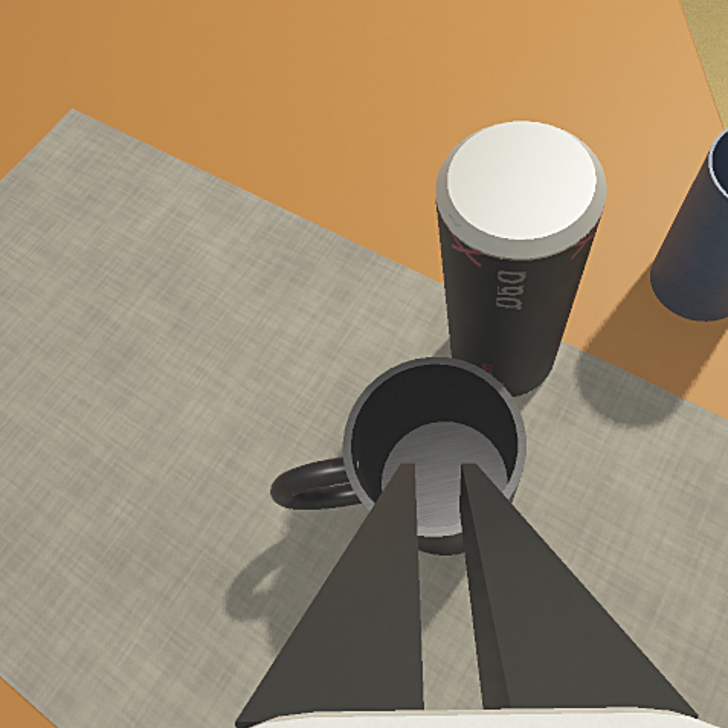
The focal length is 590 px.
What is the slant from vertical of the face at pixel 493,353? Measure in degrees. About 0 deg
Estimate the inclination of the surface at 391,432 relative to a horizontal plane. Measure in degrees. About 90 deg
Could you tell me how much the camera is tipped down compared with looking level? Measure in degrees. About 65 deg
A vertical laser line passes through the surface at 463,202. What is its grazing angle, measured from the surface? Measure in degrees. About 89 deg
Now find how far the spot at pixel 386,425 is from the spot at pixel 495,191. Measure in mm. About 116 mm
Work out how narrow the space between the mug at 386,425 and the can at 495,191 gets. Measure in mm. About 15 mm
